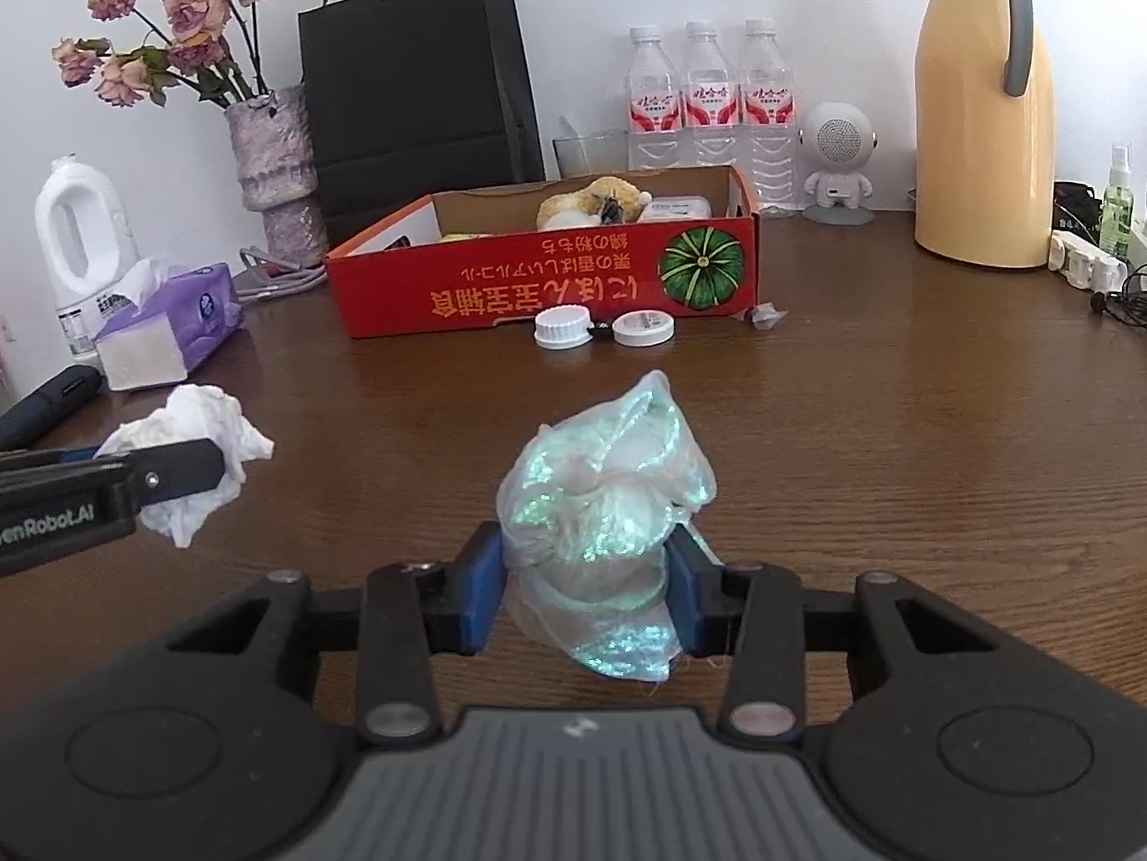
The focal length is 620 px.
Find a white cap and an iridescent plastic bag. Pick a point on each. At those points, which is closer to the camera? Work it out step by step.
White cap: at (564, 325), depth: about 40.0 cm
Iridescent plastic bag: at (592, 498), depth: about 12.5 cm
Compare the depths: 12.5 < 40.0
Closer to the camera: iridescent plastic bag
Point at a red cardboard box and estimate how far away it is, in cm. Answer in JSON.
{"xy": [397, 280], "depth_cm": 44.1}
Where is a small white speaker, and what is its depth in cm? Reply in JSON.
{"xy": [838, 133], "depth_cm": 56.3}
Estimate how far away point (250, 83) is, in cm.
66.1
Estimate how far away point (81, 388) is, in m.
0.448
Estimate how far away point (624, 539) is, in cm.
12.0
